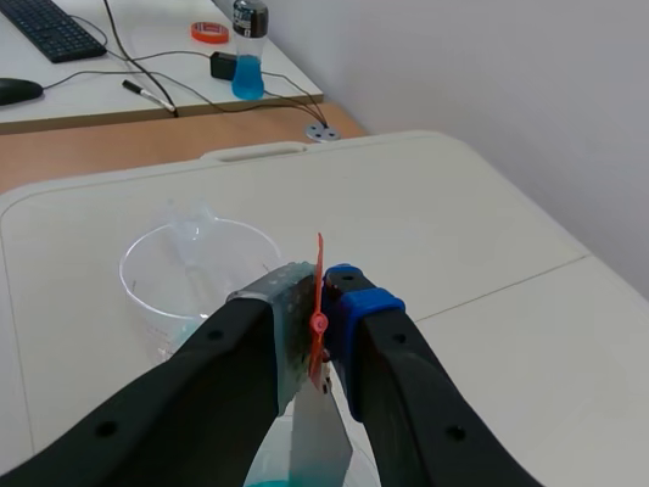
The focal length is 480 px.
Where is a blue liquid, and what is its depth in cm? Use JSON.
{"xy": [247, 79], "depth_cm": 102.4}
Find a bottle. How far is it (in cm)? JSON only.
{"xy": [251, 12], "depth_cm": 91.1}
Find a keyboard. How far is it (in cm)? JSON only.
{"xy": [45, 24], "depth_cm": 105.6}
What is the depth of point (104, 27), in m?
1.134
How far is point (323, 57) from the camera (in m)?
1.114
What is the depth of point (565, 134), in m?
0.663
